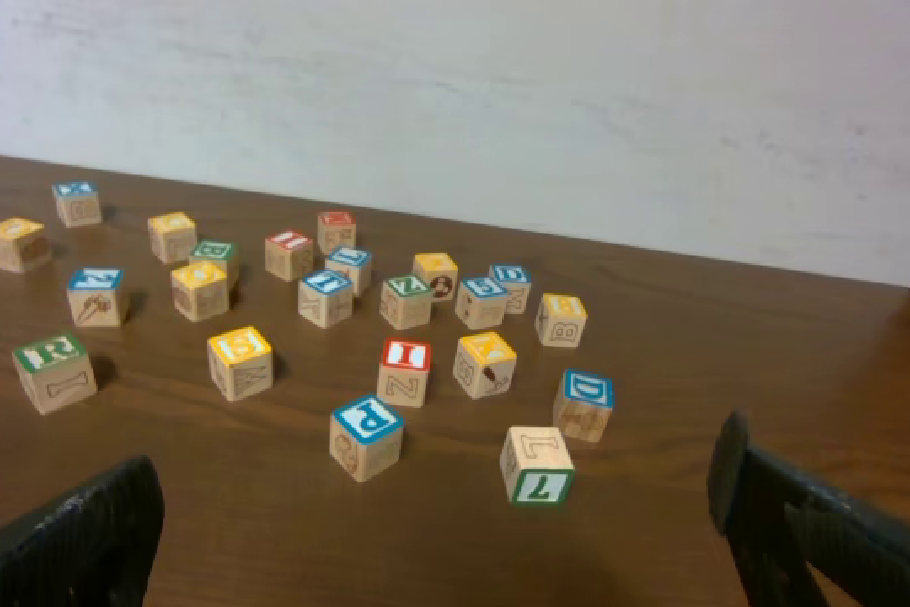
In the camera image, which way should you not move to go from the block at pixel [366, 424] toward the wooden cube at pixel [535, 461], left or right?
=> left
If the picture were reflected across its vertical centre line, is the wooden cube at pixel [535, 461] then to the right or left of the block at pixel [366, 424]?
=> left
